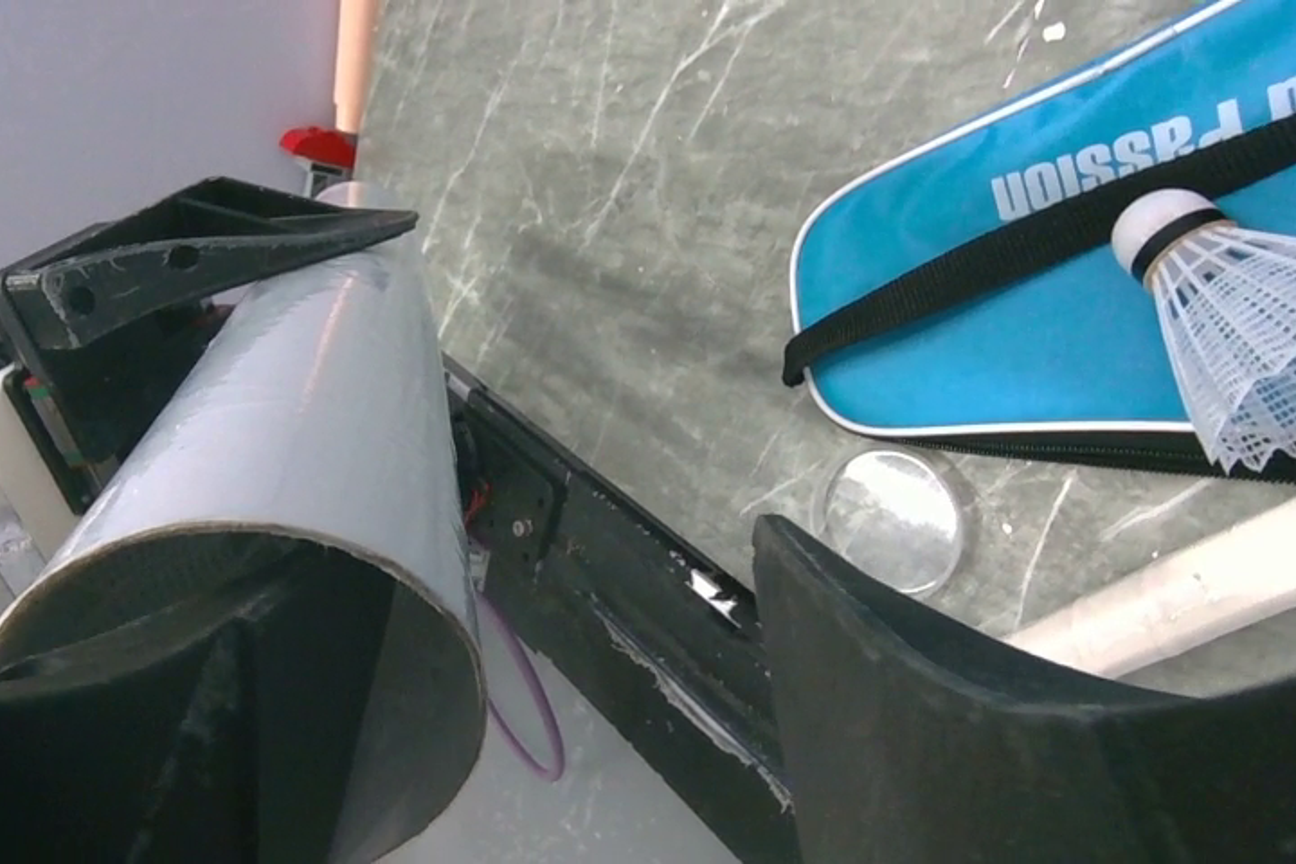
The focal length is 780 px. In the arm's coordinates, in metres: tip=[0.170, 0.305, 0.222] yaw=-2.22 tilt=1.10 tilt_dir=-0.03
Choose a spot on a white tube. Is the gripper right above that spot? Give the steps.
White tube: at (1262, 567)
Where the gripper would land: (1008, 460)
Gap right in the picture ≈ 0.075 m
Gap up in the picture ≈ -0.023 m
Picture right, in the arm's axes = (cos(yaw), sin(yaw)) = (cos(-2.22), sin(-2.22)) = (-0.605, -0.797)
Picture up, in the arm's axes = (-sin(yaw), cos(yaw)) = (0.797, -0.605)
Move = gap right × picture right + gap up × picture up = 0.075 × (-0.605, -0.797) + (-0.023) × (0.797, -0.605) = (-0.064, -0.046) m
New position = tip + move = (0.170, 0.305) + (-0.064, -0.046) = (0.106, 0.259) m
Length of the move = √((-0.064)² + (-0.046)²) = 0.079 m
Lined up (within 0.02 m)? 0.079 ≥ 0.02, so no
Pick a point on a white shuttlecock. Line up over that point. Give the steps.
White shuttlecock: at (1246, 287)
Where the gripper would land: (1008, 460)
Gap right in the picture ≈ 0.074 m
Gap up in the picture ≈ 0.052 m
Picture right, in the arm's axes = (cos(yaw), sin(yaw)) = (cos(-2.22), sin(-2.22)) = (-0.605, -0.797)
Picture up, in the arm's axes = (-sin(yaw), cos(yaw)) = (0.797, -0.605)
Move = gap right × picture right + gap up × picture up = 0.074 × (-0.605, -0.797) + 0.052 × (0.797, -0.605) = (-0.003, -0.090) m
New position = tip + move = (0.170, 0.305) + (-0.003, -0.090) = (0.167, 0.215) m
Length of the move = √((-0.003)² + (-0.090)²) = 0.090 m
Lined up to begin with (within 0.02 m)? 0.090 ≥ 0.02, so no
